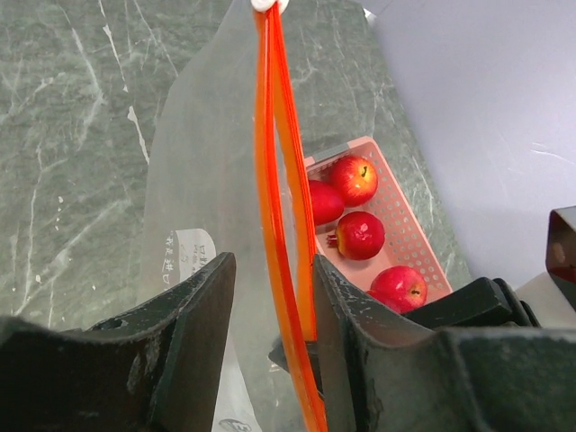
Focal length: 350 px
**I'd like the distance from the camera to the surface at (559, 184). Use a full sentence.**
The surface at (559, 184) appears at a camera distance of 64.5 centimetres.

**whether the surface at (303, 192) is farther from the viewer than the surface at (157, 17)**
No

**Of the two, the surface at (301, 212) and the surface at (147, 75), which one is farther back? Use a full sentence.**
Between the surface at (301, 212) and the surface at (147, 75), the greater distance from the camera belongs to the surface at (147, 75).

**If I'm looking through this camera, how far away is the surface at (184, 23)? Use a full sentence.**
The camera is separated from the surface at (184, 23) by 52.1 centimetres.

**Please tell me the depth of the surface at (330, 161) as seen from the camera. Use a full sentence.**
The estimated depth of the surface at (330, 161) from the camera is 52.3 centimetres.

